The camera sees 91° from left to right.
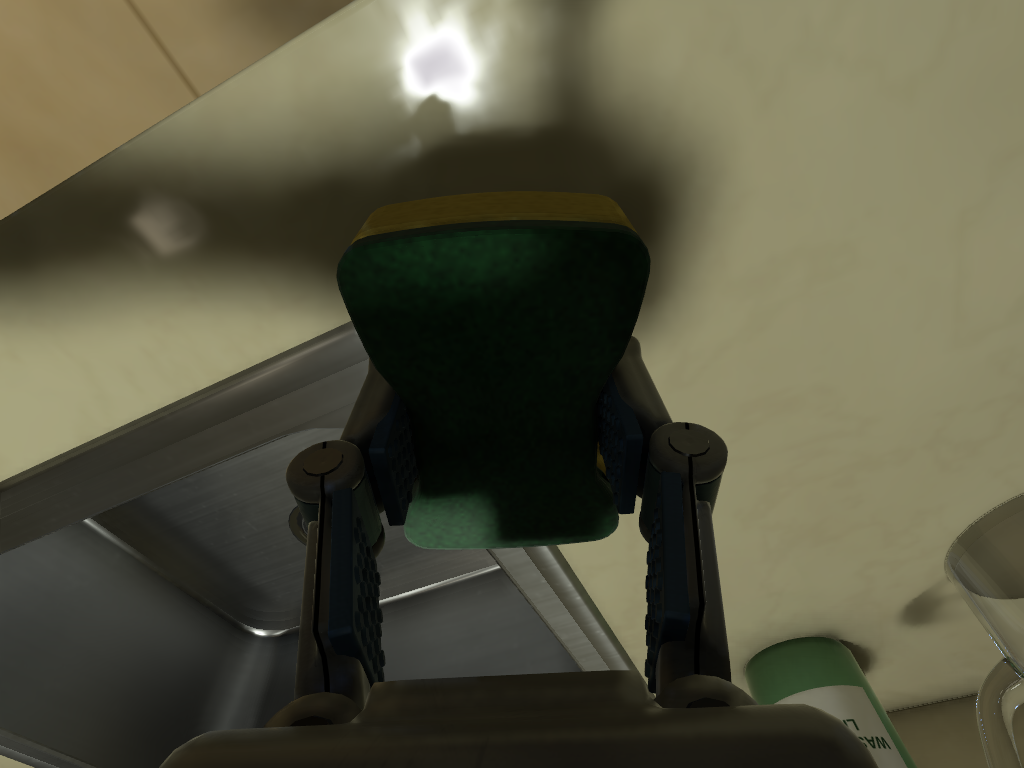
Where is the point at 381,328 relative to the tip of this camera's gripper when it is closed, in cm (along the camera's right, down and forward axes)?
(-2.7, -1.7, -2.7)

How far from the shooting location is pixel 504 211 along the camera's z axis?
0.108 metres

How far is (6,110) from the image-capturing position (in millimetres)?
955

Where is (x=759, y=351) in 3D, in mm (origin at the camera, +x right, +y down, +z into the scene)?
(112, -15, 230)

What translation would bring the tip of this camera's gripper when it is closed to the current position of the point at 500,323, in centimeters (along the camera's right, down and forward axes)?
(-0.1, -1.8, -2.7)

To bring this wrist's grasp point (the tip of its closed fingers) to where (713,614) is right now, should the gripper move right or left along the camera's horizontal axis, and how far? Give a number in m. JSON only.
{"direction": "right", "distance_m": 0.033}

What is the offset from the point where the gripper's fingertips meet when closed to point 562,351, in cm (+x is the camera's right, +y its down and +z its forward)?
(1.3, -1.2, -2.3)

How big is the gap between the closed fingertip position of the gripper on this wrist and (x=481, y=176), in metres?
0.093

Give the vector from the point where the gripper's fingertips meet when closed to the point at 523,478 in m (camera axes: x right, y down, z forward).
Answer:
(0.004, 0.020, 0.000)

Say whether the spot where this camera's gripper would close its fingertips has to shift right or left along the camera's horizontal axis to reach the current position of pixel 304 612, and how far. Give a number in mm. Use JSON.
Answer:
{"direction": "left", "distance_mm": 33}

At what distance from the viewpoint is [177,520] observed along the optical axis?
0.531 meters

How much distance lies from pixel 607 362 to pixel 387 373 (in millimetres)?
50

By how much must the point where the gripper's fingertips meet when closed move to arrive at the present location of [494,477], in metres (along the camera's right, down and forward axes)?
(-0.003, 0.020, 0.000)

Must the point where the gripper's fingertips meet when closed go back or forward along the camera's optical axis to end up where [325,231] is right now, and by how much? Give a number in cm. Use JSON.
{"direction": "forward", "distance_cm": 5.7}

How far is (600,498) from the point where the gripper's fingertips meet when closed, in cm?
3.7

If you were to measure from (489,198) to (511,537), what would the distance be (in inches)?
3.73

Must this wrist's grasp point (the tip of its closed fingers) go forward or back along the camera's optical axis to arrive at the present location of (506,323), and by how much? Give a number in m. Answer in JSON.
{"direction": "back", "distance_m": 0.027}

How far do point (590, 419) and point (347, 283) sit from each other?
6.4 cm

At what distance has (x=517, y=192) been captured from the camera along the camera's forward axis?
0.121m

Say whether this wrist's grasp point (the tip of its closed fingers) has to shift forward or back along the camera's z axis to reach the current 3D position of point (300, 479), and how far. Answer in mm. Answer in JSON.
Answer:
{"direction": "back", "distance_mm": 39}
